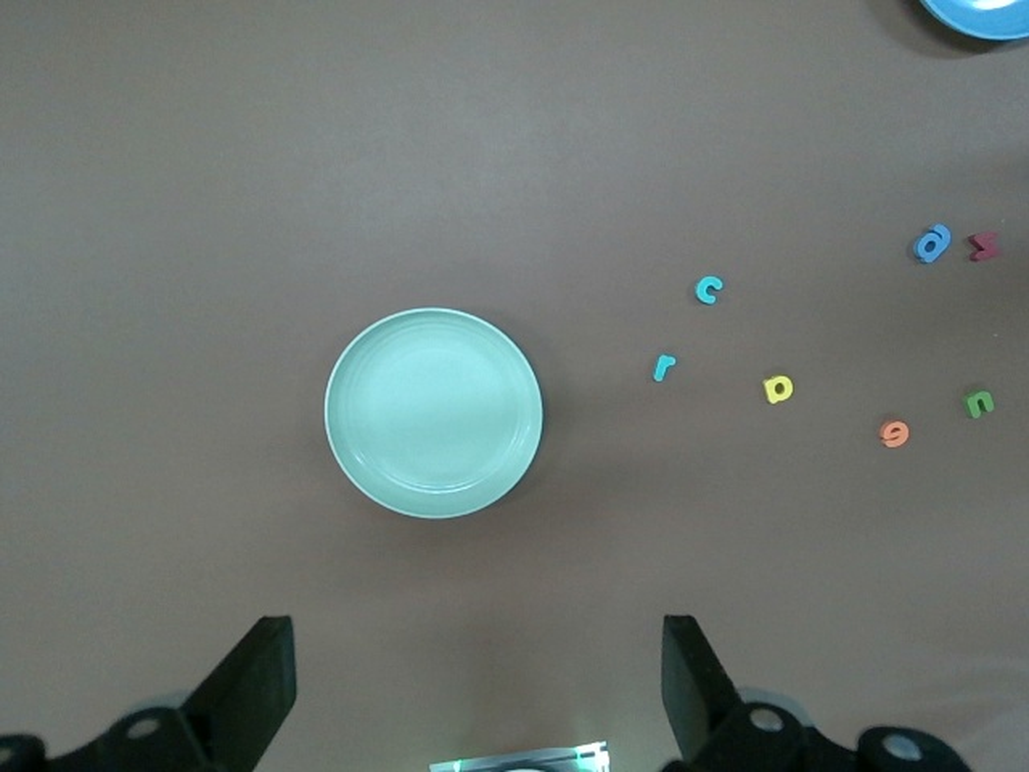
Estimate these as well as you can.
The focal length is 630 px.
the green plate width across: 19.8 cm
